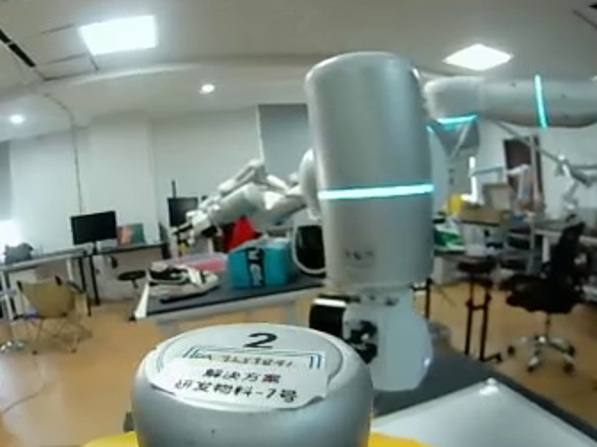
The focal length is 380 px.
Question: Based on this photo, what's the distance between the surface at 525,80 and the surface at 267,196?
(A) 9.77 m
(B) 4.85 m
(C) 2.41 m
(D) 1.20 m
Answer: (D) 1.20 m

Question: Based on this photo, what's the distance between the surface at 329,419 and the surface at 292,258?
(A) 1.55 m
(B) 2.87 m
Answer: (A) 1.55 m

Question: Based on this photo, what's the distance between the surface at 132,236 and the surface at 57,293?
(A) 0.55 m
(B) 1.82 m
(C) 0.82 m
(D) 1.23 m
Answer: (B) 1.82 m

Question: camera to the surface at 329,419 distance pls
(A) 0.04 m
(B) 0.06 m
Answer: (B) 0.06 m

Question: Is the surface at 525,80 less than 0.31 m from the camera?
(A) No
(B) Yes
Answer: (A) No

Question: Would you say the surface at 64,259 or the surface at 292,258 is farther from the camera?
(A) the surface at 292,258
(B) the surface at 64,259
Answer: (B) the surface at 64,259

